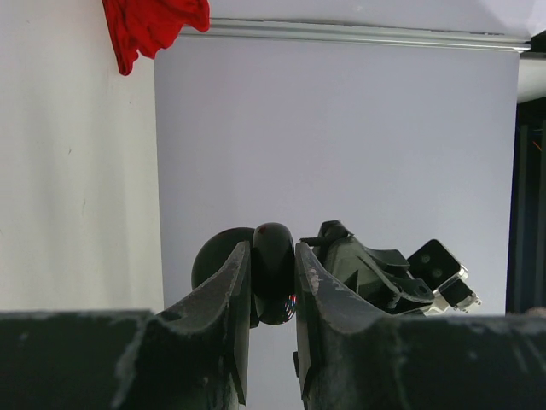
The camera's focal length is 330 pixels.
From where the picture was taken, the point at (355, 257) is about 22.0 centimeters away.
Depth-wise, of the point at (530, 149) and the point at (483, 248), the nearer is the point at (483, 248).
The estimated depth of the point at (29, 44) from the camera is 25.0 centimeters.
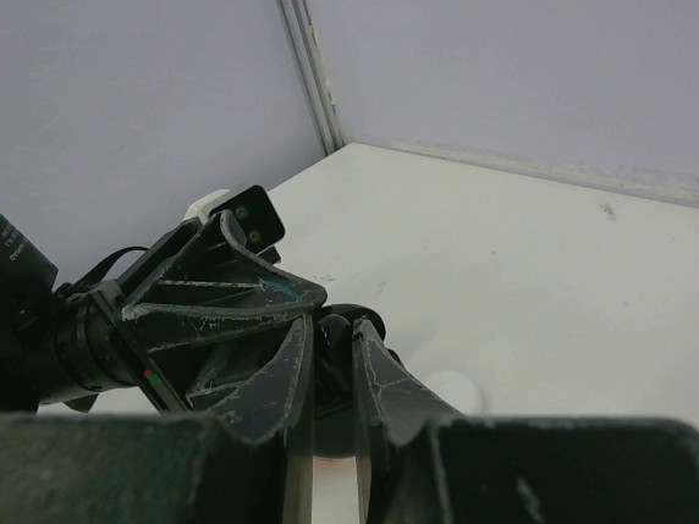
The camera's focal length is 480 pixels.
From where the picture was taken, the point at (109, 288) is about 19.3 centimeters away.
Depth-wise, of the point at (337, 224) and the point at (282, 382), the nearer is the point at (282, 382).
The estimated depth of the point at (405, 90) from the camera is 65.7 centimeters.
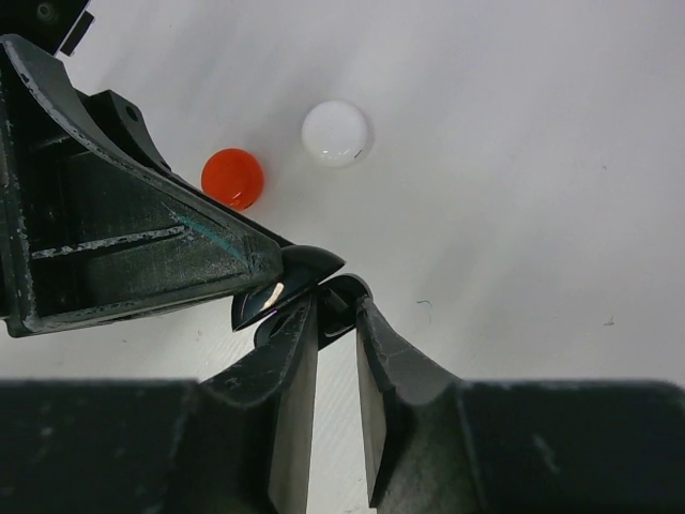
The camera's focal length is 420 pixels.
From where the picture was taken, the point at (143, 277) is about 14.0 centimeters away.
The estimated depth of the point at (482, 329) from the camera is 29.5 centimeters.
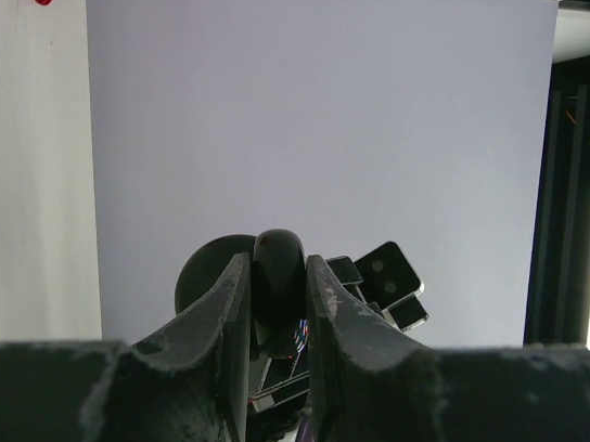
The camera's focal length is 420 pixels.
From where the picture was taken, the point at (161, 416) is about 3.7 centimeters away.
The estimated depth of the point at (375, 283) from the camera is 30.8 centimeters.
